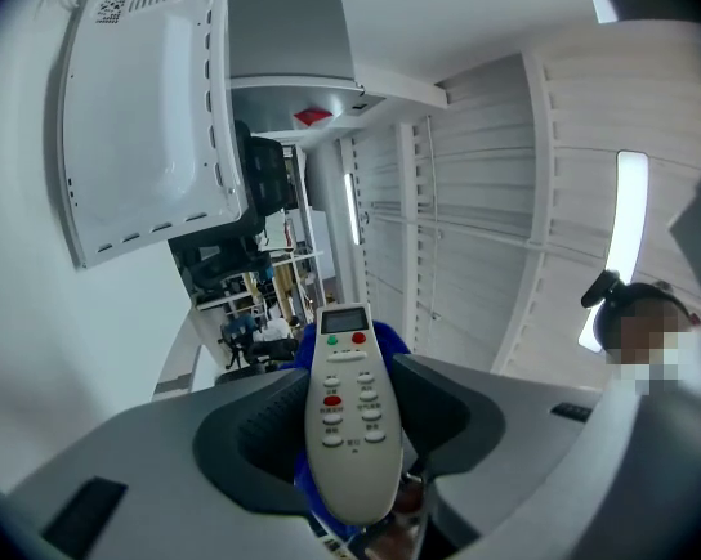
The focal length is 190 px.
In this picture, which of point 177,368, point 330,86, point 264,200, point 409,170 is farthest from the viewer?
point 409,170

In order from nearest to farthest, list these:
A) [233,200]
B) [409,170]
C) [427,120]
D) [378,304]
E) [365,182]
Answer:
[233,200] < [427,120] < [409,170] < [365,182] < [378,304]

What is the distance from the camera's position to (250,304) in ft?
10.725

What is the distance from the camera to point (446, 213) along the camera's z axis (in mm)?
1960

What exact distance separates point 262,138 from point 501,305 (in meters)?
2.377

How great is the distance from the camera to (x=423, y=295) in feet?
9.140

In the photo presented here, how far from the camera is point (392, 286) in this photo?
11.317ft

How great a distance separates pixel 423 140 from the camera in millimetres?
1817

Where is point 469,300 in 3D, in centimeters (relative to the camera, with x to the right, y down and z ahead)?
(138.9, 25.8, 207.4)

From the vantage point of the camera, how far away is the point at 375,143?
8.119 ft

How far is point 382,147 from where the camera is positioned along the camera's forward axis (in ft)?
7.849

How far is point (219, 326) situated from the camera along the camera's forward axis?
2.575 meters

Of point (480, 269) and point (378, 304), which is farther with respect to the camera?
point (378, 304)

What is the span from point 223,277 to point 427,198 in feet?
7.464

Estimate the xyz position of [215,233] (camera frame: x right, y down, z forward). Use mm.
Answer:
(-587, -194, 727)

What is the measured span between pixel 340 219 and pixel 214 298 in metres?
2.661

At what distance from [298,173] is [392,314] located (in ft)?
10.189

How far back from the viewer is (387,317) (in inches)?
156.87

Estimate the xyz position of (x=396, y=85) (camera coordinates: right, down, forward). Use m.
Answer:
(0.370, -1.519, 1.081)

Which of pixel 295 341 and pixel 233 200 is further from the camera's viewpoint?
pixel 295 341

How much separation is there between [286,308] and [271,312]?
321 mm

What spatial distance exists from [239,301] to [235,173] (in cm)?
351.4
